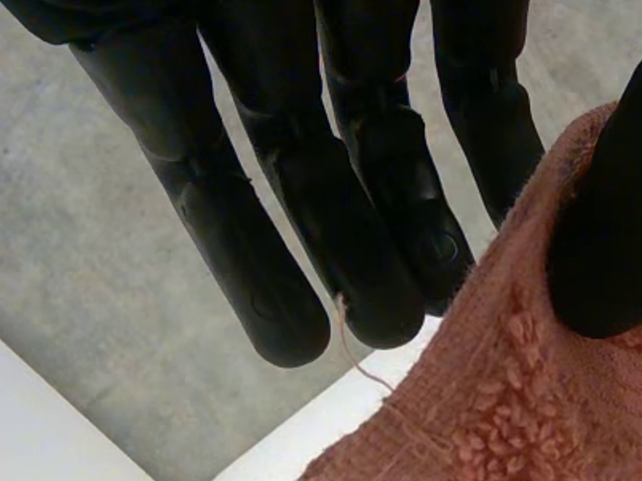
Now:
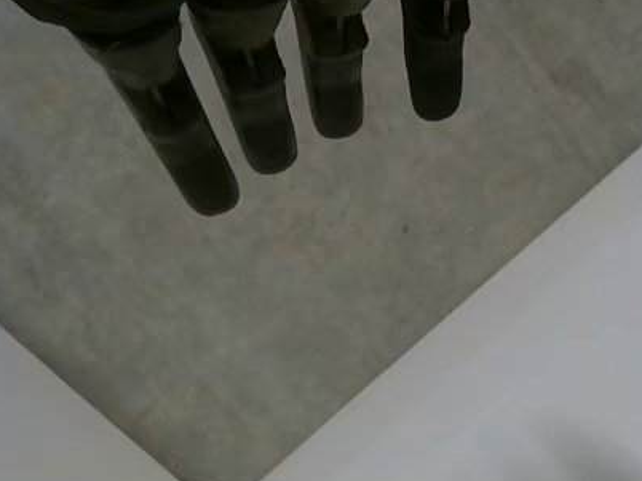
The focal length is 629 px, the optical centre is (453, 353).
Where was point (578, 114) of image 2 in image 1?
[575, 113]
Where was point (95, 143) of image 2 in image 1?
[65, 98]
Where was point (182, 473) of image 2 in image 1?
[141, 458]
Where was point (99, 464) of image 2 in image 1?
[55, 446]
